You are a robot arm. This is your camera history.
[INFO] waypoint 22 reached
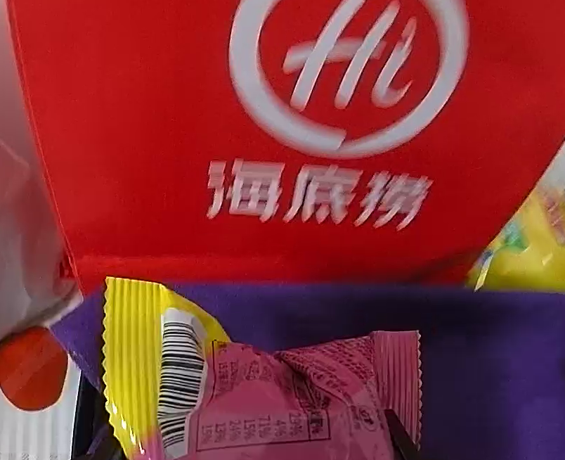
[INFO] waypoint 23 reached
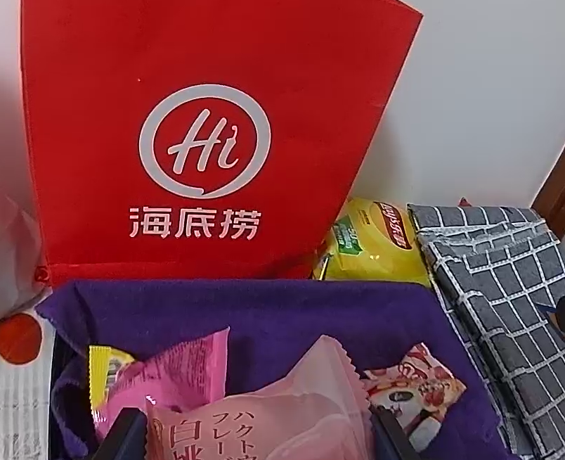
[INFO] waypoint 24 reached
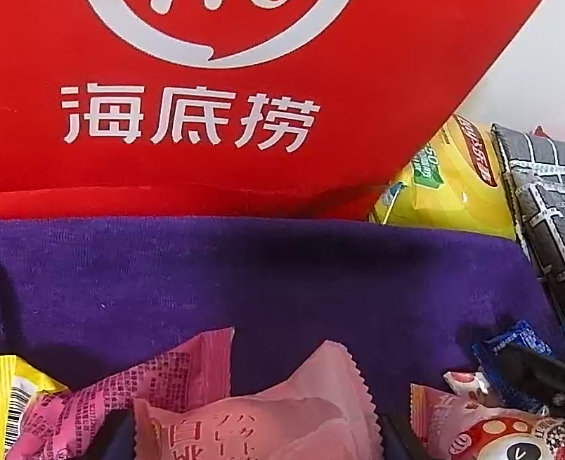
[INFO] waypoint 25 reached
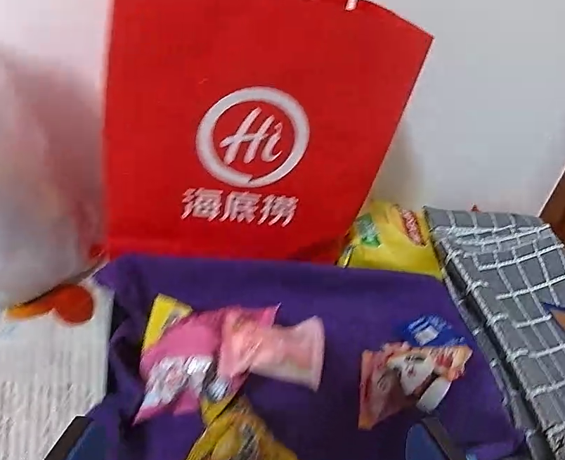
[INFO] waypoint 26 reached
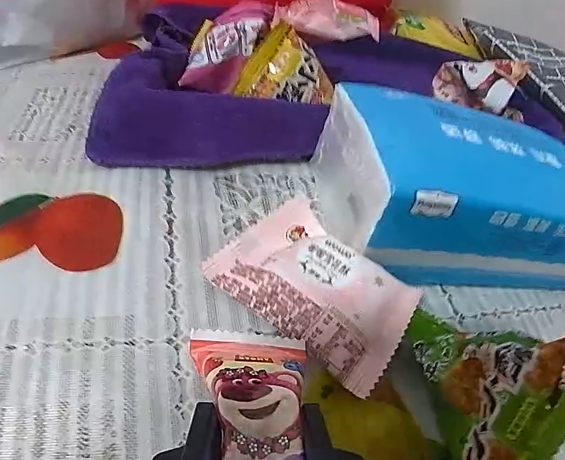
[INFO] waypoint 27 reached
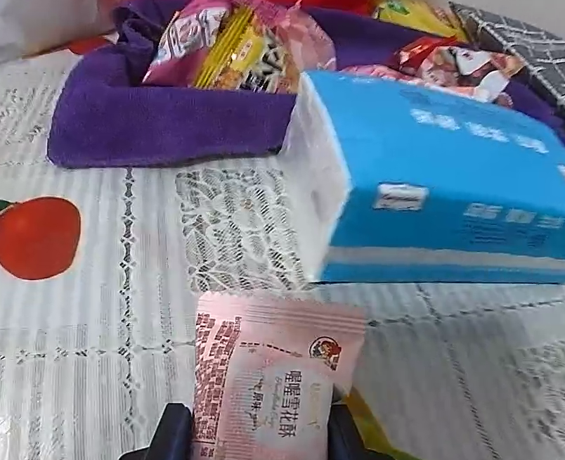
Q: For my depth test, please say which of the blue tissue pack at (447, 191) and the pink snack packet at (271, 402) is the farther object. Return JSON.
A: {"value": "blue tissue pack"}
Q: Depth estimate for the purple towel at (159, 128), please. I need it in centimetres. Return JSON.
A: {"value_cm": 20.0}
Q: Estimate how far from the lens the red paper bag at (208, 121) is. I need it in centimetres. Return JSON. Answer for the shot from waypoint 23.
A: {"value_cm": 25.8}
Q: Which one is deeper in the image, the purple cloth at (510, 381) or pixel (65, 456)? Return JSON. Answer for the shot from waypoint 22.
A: {"value": "purple cloth at (510, 381)"}
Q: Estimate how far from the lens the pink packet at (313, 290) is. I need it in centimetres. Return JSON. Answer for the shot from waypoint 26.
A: {"value_cm": 15.5}
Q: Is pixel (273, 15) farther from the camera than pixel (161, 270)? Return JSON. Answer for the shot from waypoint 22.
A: {"value": false}
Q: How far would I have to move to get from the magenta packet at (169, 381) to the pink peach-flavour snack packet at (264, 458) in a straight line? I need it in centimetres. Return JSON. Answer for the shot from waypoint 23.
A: {"value_cm": 15.8}
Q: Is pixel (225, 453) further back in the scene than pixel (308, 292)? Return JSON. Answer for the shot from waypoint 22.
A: {"value": false}
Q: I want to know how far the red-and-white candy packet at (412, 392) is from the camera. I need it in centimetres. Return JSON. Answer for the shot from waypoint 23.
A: {"value_cm": 26.6}
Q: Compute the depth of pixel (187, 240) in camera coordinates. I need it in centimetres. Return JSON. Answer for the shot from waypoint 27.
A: {"value_cm": 18.0}
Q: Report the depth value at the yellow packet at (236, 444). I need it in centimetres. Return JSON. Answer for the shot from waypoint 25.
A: {"value_cm": 23.2}
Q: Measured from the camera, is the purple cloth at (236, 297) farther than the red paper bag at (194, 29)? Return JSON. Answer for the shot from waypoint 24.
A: {"value": true}
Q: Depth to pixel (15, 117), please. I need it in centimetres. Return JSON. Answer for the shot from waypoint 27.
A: {"value_cm": 23.4}
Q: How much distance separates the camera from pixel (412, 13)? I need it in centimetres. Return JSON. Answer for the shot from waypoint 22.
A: {"value_cm": 12.8}
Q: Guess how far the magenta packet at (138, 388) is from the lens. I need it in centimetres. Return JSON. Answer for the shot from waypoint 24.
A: {"value_cm": 12.0}
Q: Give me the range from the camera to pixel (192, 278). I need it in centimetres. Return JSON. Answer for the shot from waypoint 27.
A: {"value_cm": 16.5}
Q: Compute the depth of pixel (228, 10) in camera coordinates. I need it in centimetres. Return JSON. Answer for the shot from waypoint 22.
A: {"value_cm": 12.2}
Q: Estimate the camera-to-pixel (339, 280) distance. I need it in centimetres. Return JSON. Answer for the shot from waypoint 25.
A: {"value_cm": 42.0}
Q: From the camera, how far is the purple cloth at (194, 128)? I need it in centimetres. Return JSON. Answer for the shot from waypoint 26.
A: {"value_cm": 21.2}
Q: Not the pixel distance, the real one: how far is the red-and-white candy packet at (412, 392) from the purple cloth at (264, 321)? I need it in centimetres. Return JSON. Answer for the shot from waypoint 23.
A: {"value_cm": 14.0}
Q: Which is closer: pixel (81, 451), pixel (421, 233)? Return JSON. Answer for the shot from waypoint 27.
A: {"value": "pixel (81, 451)"}
